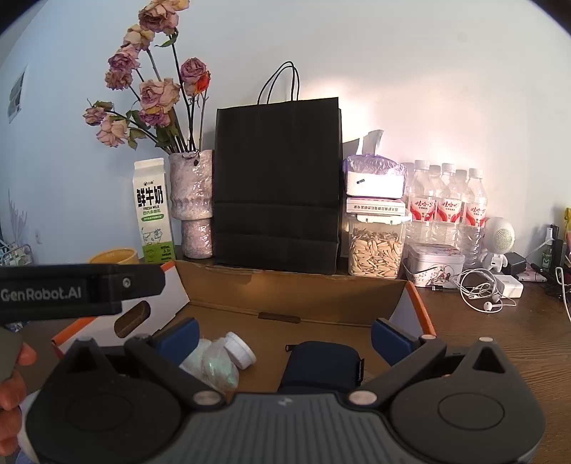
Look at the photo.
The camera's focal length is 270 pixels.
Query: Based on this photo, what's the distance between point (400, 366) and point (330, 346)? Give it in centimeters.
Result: 19.5 cm
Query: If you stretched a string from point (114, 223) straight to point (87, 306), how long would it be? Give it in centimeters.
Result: 88.4 cm
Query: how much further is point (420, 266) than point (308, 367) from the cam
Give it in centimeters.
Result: 20.0 cm
